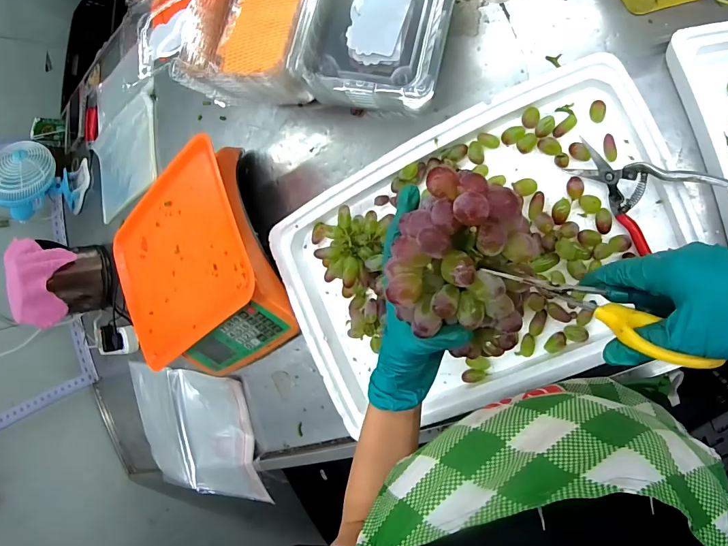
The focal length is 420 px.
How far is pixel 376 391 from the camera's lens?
34.4 cm

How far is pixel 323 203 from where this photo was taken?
0.501 metres

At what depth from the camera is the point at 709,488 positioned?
13.3cm

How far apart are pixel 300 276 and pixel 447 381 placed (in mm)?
229

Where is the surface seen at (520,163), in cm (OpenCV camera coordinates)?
(16.3, -12.0, 41.8)

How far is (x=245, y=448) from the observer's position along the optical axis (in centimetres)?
68.2

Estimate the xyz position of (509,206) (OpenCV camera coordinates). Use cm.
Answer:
(7.8, -3.7, 21.6)

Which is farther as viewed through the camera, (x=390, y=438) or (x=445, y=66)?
(x=445, y=66)

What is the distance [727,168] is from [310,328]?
1.687ft

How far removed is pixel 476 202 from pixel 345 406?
1.237 ft

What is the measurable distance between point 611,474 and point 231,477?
2.458 ft

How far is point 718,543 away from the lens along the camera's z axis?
0.340ft

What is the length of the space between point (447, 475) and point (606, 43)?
1.582 ft

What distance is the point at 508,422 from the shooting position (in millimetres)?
221

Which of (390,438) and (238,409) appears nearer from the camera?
(390,438)

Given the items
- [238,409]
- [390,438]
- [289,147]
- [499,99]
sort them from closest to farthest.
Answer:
[390,438] → [499,99] → [289,147] → [238,409]

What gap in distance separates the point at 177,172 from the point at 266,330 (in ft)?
0.828

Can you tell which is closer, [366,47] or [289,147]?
[366,47]

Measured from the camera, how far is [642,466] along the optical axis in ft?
0.454

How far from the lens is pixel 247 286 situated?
483 millimetres

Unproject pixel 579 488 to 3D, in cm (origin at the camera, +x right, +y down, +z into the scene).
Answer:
(8.5, 9.1, 14.0)

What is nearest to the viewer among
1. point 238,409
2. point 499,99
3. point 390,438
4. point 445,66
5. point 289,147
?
point 390,438

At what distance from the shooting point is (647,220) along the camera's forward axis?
36.0cm
